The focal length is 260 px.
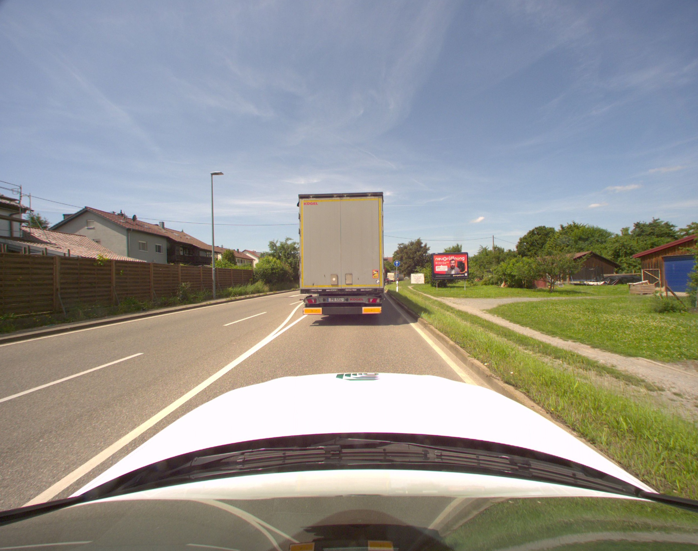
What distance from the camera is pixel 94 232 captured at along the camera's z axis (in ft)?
102

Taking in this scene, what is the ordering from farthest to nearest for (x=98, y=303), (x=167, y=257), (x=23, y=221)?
(x=167, y=257) > (x=23, y=221) > (x=98, y=303)

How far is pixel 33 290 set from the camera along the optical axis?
7.84m

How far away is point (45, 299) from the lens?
321 inches

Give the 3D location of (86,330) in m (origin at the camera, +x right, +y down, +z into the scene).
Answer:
(-7.79, 1.63, 7.61)

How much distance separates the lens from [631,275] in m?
34.6

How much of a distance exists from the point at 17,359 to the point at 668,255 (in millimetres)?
40102

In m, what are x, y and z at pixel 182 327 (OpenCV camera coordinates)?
(-5.27, 1.61, 8.04)

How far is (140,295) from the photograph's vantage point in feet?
38.1

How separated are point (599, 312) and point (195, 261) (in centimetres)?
4738

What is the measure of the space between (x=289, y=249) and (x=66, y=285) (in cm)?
2401

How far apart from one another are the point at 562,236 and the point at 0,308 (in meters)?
68.7

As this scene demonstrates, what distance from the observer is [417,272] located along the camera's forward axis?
46818 mm

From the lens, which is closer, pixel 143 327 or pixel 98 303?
pixel 143 327

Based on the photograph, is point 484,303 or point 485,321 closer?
point 485,321

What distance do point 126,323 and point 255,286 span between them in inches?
511

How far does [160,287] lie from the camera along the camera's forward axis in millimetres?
12837

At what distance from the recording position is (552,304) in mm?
14134

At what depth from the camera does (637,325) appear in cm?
828

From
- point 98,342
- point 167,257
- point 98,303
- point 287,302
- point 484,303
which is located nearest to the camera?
point 98,342

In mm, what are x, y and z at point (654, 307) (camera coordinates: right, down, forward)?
(12734, 1391, 11064)

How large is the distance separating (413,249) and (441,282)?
60.9 feet
